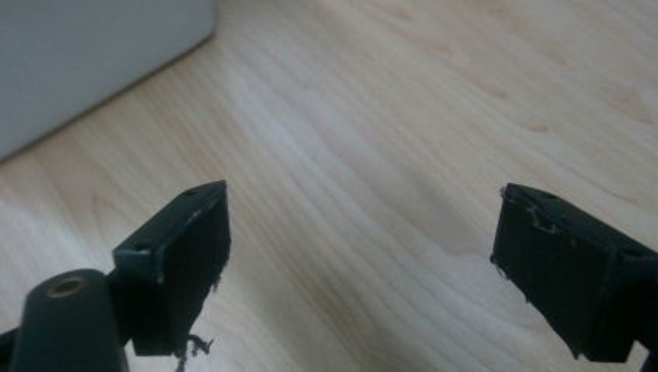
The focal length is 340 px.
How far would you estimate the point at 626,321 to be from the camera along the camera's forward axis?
65 millimetres

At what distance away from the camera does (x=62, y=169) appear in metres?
0.17

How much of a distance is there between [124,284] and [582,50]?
0.31m

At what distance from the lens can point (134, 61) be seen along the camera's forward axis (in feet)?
0.59

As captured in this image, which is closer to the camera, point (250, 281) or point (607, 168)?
point (250, 281)

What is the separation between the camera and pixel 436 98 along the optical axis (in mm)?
212

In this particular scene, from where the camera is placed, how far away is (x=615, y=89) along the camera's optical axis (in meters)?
0.23

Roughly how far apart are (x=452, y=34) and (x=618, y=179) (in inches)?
5.46

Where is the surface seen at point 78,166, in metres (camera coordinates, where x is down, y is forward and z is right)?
(-0.010, 0.174, -0.130)

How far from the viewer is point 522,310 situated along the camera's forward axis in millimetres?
169

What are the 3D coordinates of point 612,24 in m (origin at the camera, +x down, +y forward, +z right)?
(-0.122, 0.254, 0.214)

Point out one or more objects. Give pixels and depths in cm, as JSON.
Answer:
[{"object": "box", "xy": [93, 55], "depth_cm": 16.1}]

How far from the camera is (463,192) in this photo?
0.622 feet

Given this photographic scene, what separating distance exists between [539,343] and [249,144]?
18.0 centimetres

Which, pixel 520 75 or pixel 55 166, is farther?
pixel 520 75

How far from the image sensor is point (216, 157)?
18.3cm

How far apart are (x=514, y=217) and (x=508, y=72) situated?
178 millimetres

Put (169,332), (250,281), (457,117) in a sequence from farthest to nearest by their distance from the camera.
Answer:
1. (457,117)
2. (250,281)
3. (169,332)
